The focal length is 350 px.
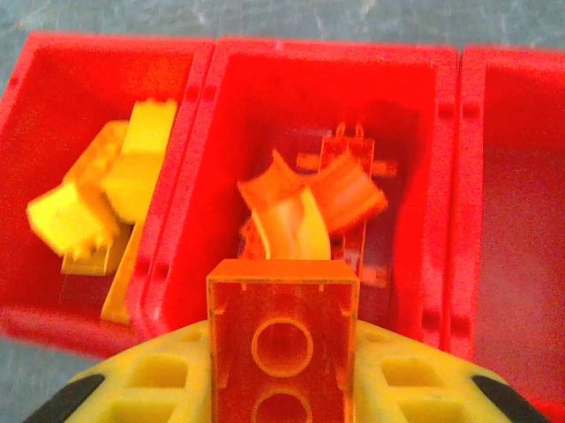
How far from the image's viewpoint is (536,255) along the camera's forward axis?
7.79 inches

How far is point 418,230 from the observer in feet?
0.481

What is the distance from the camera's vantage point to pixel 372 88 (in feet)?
0.582

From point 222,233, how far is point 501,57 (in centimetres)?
15.9

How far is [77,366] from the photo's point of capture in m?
0.226

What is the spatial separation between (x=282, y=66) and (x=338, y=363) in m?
0.148

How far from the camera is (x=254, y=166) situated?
0.232 meters

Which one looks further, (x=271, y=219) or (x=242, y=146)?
(x=242, y=146)

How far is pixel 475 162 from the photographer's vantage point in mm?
141

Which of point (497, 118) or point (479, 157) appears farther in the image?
point (497, 118)

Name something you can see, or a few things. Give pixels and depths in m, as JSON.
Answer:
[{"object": "orange brick", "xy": [282, 345], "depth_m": 0.078}]

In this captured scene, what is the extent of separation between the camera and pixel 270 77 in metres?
0.184

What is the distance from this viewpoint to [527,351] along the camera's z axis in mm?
186

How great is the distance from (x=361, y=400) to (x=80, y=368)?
0.230 meters

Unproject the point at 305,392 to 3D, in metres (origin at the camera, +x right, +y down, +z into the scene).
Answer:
(0.004, 0.040, 0.075)

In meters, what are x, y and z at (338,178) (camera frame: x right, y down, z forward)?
(0.029, -0.017, 0.190)

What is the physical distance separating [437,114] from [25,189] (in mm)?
231

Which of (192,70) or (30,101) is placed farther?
(30,101)
